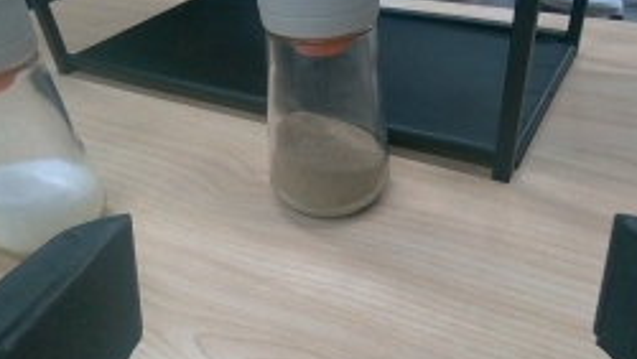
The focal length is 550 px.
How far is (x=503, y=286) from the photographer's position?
0.260 metres

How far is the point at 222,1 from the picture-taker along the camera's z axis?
2.004 feet

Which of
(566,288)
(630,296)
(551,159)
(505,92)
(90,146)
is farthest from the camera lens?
(90,146)

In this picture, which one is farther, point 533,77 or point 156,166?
point 533,77

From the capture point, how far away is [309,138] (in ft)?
0.923

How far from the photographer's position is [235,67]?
0.458m

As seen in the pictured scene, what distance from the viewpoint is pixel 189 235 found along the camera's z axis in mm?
305

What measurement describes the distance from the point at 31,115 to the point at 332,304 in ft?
0.548

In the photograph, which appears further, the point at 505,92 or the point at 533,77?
the point at 533,77

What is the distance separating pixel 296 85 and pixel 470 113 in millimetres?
152

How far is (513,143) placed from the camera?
30.9 centimetres

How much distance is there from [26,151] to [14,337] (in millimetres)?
231

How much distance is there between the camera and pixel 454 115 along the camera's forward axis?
1.219 feet

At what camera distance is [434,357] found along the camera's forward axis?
0.230 meters

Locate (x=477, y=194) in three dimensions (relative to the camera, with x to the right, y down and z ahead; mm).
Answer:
(92, 9, 319)

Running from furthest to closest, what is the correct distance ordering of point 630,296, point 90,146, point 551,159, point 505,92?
point 90,146
point 551,159
point 505,92
point 630,296

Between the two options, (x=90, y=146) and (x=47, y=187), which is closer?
(x=47, y=187)

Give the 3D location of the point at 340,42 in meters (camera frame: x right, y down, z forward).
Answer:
(0.010, -0.063, 0.256)

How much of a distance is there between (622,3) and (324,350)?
2.330 metres

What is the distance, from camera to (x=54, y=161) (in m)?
0.276

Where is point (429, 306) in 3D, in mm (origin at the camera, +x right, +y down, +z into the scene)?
(51, 59, 252)

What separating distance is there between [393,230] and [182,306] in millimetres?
117

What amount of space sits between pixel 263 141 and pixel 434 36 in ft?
0.636
